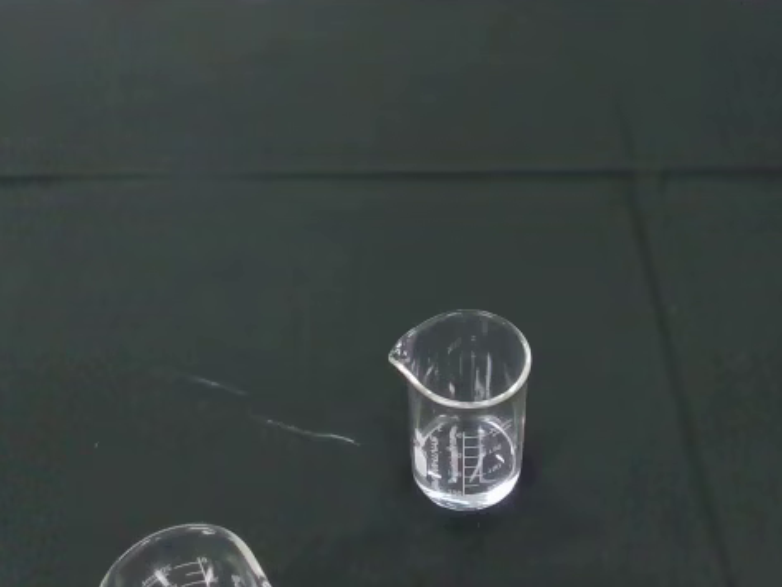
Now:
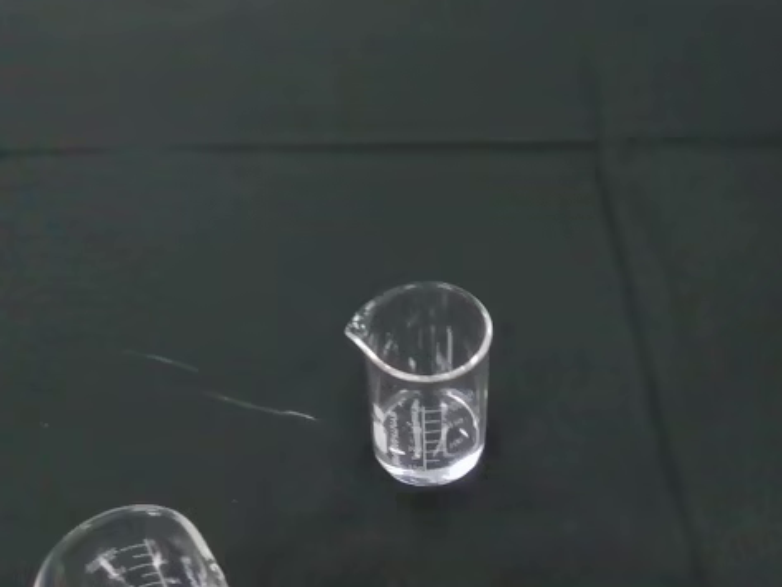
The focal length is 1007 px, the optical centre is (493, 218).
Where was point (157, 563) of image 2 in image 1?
[208, 580]
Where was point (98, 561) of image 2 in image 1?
[154, 577]
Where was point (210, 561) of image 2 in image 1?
[262, 579]
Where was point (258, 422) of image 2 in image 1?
[301, 444]
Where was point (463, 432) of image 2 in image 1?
[500, 458]
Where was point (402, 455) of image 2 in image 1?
[441, 479]
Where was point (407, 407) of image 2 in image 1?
[446, 432]
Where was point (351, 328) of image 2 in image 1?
[393, 354]
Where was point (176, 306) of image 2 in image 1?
[220, 330]
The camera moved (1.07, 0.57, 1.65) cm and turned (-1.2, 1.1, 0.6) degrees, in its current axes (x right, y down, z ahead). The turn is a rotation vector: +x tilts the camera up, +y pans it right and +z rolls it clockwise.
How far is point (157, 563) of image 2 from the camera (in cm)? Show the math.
Match in image 1: (208, 580)
Lens distortion: small
Corrected for the turn = (208, 580) rotated by (1.2, -1.1, -0.6) degrees = (193, 561)
Parallax in x = 193 - 157 = 36 px
Pixels from centre = 193 - 493 = -300 px
Depth = (focal length * move right - pixels from centre * move ahead) / parallax = (1007 * 1.07 - (-300) * 1.65) / 36 = (1077.49 - (-495)) / 36 = 1572.49 / 36 = 43.7 cm
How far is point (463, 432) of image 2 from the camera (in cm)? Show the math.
Match in image 1: (500, 458)
Lens distortion: small
Corrected for the turn = (500, 458) rotated by (1.2, -1.1, -0.6) degrees = (483, 436)
Parallax in x = 483 - 463 = 20 px
Pixels from centre = 483 - 493 = -10 px
Depth = (focal length * move right - pixels from centre * move ahead) / parallax = (1007 * 1.07 - (-10) * 1.65) / 20 = (1077.49 - (-16.5)) / 20 = 1093.99 / 20 = 54.7 cm
